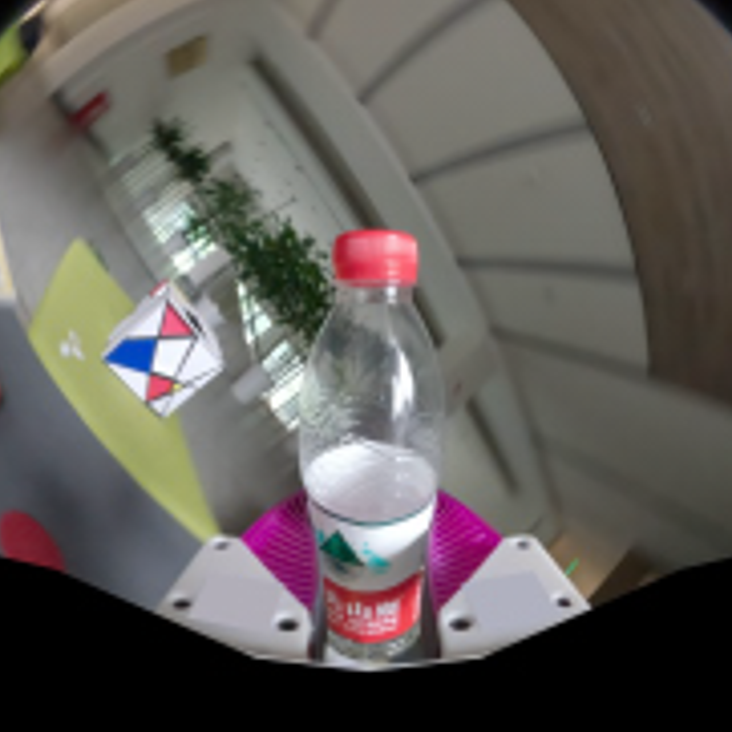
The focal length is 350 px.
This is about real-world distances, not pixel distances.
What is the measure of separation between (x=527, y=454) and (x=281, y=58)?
7794 mm

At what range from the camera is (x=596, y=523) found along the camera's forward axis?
5.244 metres

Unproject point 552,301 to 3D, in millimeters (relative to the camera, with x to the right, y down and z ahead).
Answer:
(1918, -651, 3250)

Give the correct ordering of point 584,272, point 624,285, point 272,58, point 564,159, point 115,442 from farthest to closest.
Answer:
point 272,58, point 584,272, point 624,285, point 564,159, point 115,442

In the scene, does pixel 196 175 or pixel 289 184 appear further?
pixel 289 184

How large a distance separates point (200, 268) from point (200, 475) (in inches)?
128.67

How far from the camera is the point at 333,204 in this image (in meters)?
5.582

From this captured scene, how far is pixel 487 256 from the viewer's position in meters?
3.677

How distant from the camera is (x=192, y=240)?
5086mm

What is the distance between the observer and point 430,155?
3.203 metres

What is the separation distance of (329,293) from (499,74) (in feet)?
9.215

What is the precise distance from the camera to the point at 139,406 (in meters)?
0.665

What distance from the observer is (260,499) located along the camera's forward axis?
84.39 inches

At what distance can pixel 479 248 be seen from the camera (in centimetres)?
367.9

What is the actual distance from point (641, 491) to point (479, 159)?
469.4cm

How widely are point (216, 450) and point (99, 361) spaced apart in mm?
1607

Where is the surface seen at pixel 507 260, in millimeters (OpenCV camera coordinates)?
(1505, -1106, 3434)

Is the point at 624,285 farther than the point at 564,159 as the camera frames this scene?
Yes

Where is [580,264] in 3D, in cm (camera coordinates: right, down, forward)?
(188.6, -87.0, 260.5)

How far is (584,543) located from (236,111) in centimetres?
1231.1

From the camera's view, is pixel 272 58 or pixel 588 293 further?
pixel 272 58

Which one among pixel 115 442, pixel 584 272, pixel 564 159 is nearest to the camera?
pixel 115 442

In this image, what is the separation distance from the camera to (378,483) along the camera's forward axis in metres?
0.123
